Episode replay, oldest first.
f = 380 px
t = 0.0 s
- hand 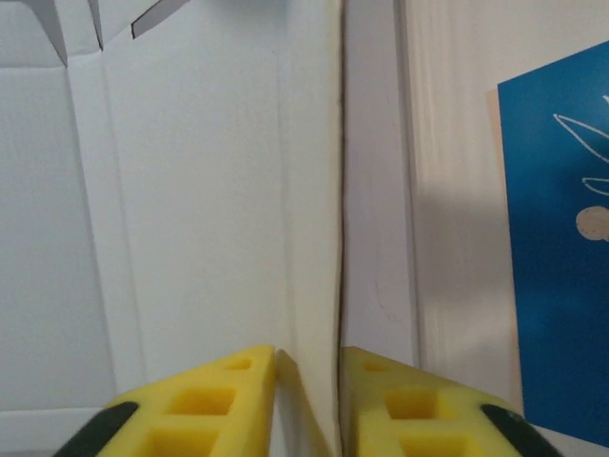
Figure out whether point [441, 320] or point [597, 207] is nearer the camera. Point [597, 207]
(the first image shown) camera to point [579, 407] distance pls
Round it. 40cm
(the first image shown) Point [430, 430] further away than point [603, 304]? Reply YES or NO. NO
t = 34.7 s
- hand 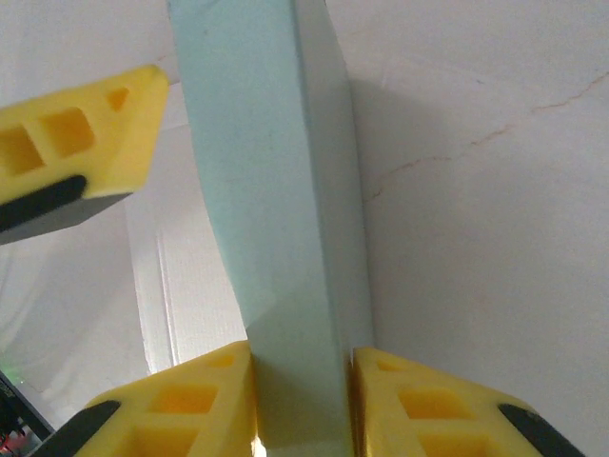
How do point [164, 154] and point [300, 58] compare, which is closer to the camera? Point [300, 58]
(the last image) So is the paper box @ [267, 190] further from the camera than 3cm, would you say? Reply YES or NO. YES
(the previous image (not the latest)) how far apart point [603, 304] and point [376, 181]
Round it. 29cm
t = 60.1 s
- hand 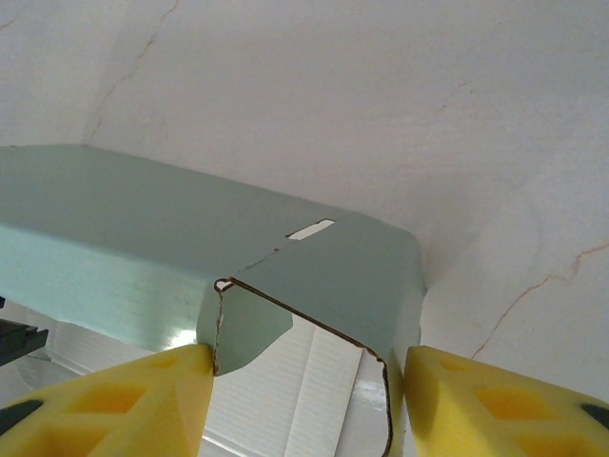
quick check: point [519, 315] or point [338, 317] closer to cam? Point [338, 317]
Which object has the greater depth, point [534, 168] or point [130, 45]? Point [130, 45]
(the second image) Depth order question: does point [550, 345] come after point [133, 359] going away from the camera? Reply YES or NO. NO
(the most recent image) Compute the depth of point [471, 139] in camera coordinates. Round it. 18cm
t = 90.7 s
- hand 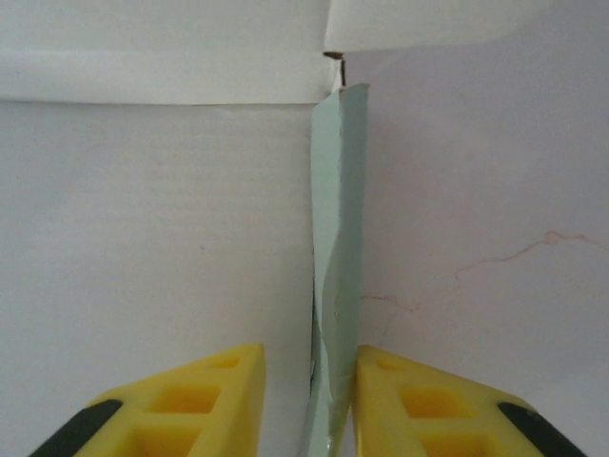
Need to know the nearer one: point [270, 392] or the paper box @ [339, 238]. The paper box @ [339, 238]
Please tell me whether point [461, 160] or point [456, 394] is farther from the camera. Point [461, 160]
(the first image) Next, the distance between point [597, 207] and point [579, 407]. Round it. 22cm
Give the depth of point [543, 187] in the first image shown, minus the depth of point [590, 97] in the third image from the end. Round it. 28cm
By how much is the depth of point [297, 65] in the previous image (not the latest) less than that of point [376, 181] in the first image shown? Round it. 31cm
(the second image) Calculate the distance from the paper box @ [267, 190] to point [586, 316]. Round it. 17cm
